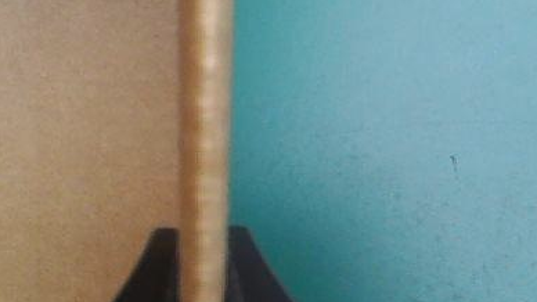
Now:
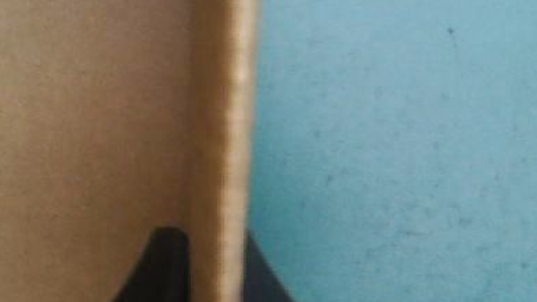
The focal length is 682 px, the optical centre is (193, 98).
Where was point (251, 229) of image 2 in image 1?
[298, 284]
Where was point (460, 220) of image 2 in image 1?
[454, 296]
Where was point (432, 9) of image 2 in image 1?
[440, 141]
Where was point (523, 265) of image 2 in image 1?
out of view
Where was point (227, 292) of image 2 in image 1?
moved
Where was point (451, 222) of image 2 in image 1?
[447, 296]
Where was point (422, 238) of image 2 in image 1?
out of view
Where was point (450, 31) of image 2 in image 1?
[453, 158]
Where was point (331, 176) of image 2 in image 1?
[359, 253]
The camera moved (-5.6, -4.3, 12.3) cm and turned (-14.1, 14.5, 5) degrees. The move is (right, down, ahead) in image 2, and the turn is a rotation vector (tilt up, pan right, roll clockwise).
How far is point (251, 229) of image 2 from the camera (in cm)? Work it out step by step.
Same point in image 1: (298, 284)
Lens distortion: small
With the camera's turn undone = (298, 284) rotated by (14.1, -14.5, -5) degrees = (131, 108)
Parallax in y = 108 - 229 = -121 px
Pixels from centre = 108 - 98 = 10 px
Depth = (focal length * move down - pixels from centre * move ahead) / parallax = (682 * (-4.3) - 10 * 12.3) / (-121) = (-2932.6 - 123) / (-121) = -3055.6 / (-121) = 25.3 cm
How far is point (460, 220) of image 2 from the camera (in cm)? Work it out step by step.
Same point in image 1: (454, 296)
Lens distortion: small
With the camera's turn undone = (454, 296) rotated by (14.1, -14.5, -5) degrees = (271, 102)
Parallax in x = 271 - 460 = -189 px
Pixels from centre = 271 - 193 = 78 px
Depth = (focal length * move right - pixels from centre * move ahead) / parallax = (682 * (-5.6) - 78 * 12.3) / (-189) = (-3819.2 - 959.4) / (-189) = -4778.6 / (-189) = 25.3 cm
